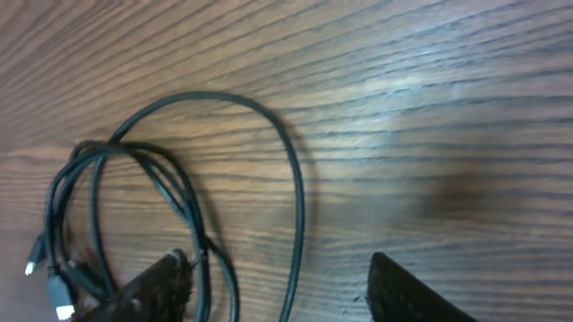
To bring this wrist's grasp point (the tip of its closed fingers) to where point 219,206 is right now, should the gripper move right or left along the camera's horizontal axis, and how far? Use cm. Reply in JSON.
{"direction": "left", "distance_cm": 3.8}

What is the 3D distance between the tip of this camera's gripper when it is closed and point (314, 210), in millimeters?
56

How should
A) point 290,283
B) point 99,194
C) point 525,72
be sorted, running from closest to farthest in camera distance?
point 525,72, point 290,283, point 99,194

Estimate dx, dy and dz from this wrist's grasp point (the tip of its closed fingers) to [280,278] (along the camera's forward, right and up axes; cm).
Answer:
(6.4, -0.2, -3.1)

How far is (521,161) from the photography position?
0.11 m

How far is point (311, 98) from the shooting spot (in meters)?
0.14

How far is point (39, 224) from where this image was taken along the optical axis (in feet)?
0.82

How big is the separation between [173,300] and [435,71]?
0.414ft

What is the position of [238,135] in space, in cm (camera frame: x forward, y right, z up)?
(16.2, -2.5, 1.3)

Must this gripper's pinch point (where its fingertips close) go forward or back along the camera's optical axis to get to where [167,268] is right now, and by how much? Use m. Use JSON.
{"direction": "back", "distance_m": 0.018}

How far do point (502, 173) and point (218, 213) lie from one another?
5.56 inches

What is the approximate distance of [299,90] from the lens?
146mm

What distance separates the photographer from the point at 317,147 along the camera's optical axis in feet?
0.47

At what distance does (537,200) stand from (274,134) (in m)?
0.12

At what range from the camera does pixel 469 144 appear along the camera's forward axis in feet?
0.39

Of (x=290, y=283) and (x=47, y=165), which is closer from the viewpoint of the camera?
(x=290, y=283)

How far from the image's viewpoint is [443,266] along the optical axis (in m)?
0.13

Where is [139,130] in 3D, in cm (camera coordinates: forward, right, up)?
(19.3, -9.7, 2.0)

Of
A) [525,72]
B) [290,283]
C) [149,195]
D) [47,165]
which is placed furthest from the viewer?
[47,165]

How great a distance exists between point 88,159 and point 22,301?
0.611ft

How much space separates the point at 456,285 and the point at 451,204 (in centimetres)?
3.6

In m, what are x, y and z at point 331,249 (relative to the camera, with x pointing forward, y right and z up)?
(0.146, 0.024, -0.045)

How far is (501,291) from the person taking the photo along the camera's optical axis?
0.386 ft

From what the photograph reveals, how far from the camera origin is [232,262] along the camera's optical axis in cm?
17.1

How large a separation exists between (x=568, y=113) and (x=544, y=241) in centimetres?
4.9

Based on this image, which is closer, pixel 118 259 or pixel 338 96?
pixel 338 96

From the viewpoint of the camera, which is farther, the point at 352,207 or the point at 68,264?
the point at 68,264
